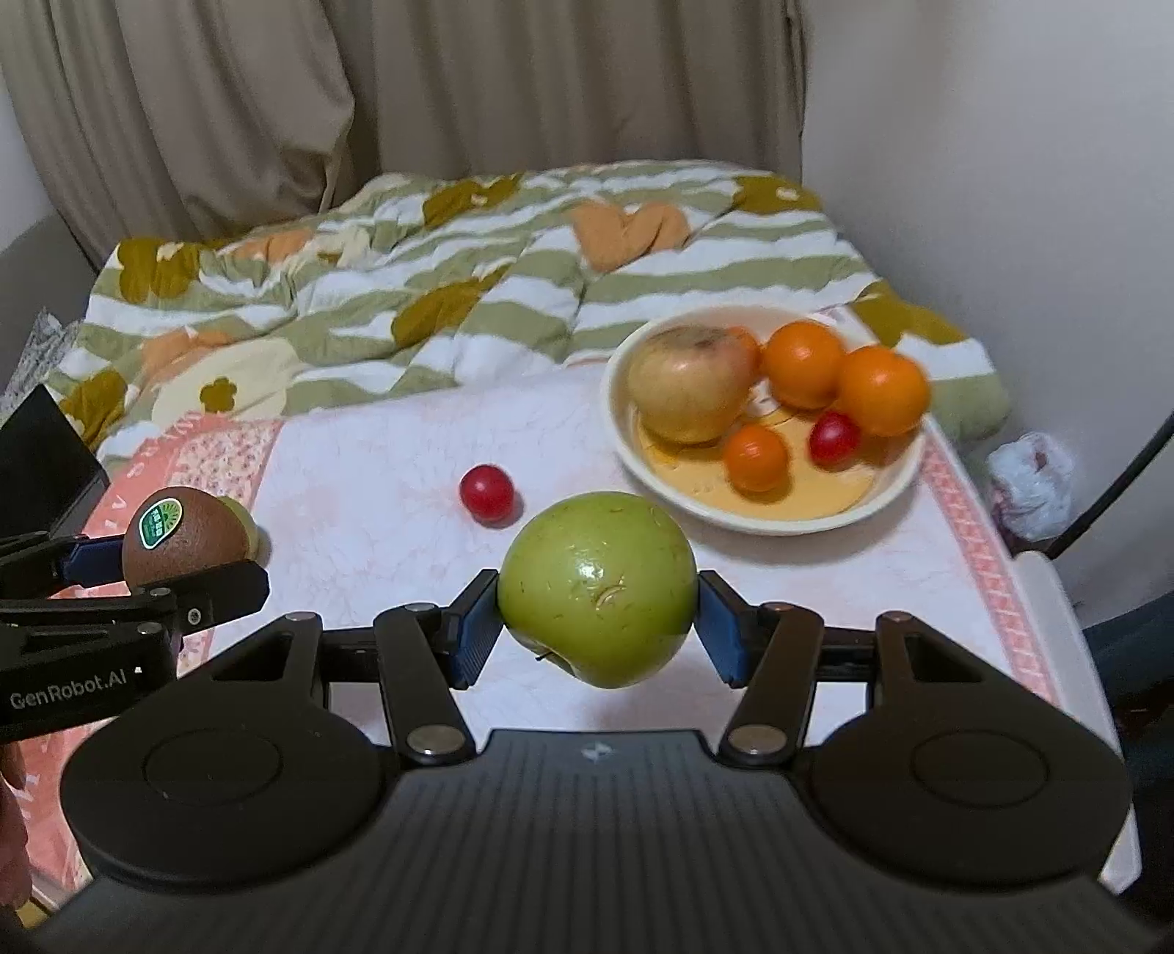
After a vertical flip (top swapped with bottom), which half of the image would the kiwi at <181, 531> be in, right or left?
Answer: left
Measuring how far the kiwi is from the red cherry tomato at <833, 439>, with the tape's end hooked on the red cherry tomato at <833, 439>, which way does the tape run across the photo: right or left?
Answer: left
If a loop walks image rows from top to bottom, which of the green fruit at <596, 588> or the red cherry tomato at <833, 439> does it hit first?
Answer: the red cherry tomato
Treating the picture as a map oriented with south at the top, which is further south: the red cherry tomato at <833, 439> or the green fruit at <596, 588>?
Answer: the red cherry tomato
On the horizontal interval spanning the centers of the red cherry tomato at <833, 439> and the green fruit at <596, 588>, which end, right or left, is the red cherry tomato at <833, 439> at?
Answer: right
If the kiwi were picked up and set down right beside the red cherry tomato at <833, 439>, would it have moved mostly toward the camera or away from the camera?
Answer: away from the camera
